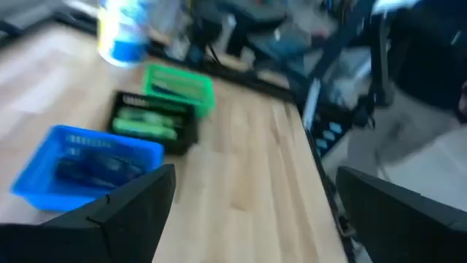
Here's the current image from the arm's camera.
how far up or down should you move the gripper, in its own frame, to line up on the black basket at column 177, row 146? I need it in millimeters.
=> down: 115 mm
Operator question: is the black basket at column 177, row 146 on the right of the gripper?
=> no
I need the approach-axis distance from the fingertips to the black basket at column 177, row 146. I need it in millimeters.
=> about 305 mm
